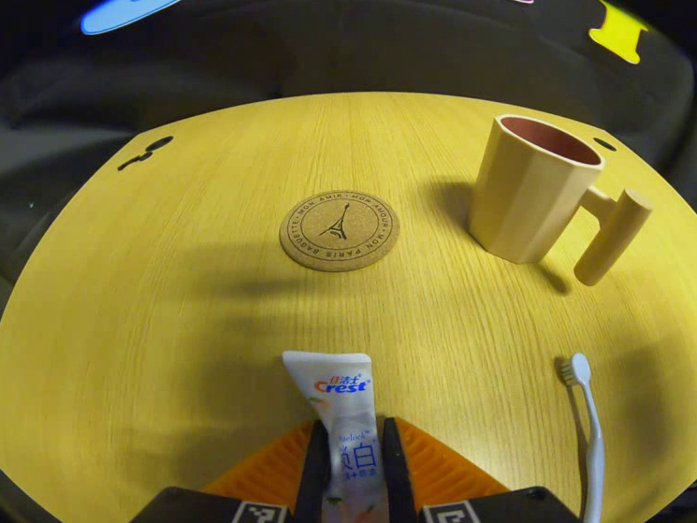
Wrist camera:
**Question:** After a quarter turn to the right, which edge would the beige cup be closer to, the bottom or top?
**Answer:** bottom

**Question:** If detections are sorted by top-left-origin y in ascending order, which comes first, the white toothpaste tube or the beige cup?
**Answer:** the beige cup

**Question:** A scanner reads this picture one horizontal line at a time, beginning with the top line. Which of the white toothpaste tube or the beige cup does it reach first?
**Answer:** the beige cup

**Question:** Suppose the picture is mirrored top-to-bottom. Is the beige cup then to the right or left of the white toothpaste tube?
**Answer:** right

